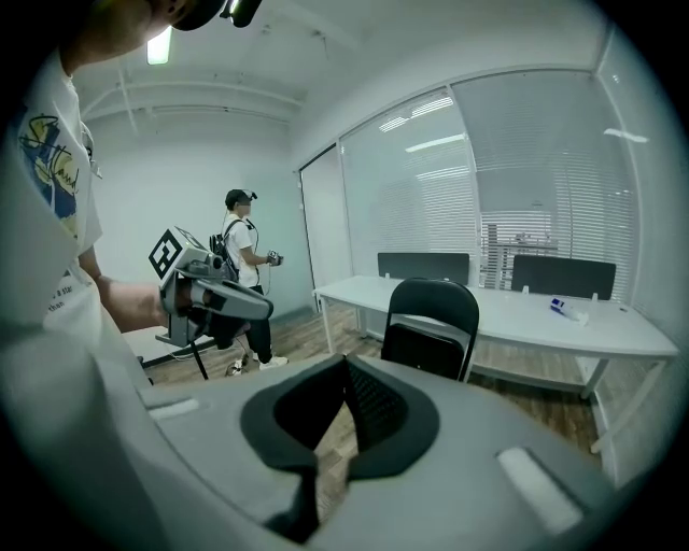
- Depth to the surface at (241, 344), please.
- 1.75 metres.
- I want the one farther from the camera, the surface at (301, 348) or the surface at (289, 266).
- The surface at (289, 266).
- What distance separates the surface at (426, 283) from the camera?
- 0.70 metres.
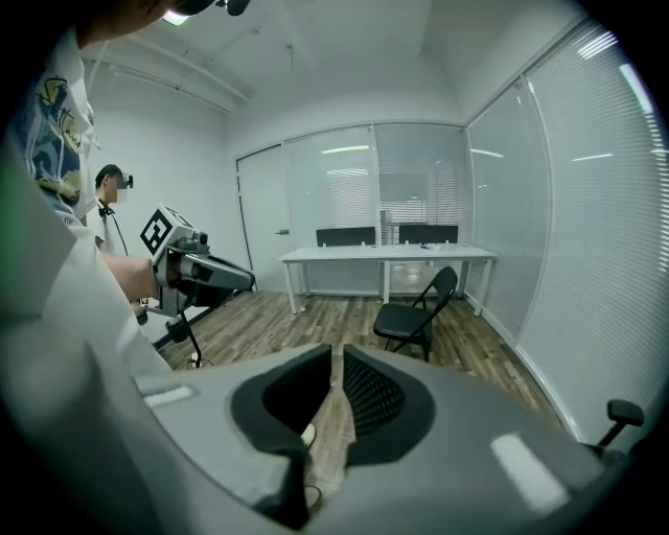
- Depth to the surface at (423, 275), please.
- 2.07 metres.
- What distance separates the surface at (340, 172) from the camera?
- 1.88 metres.
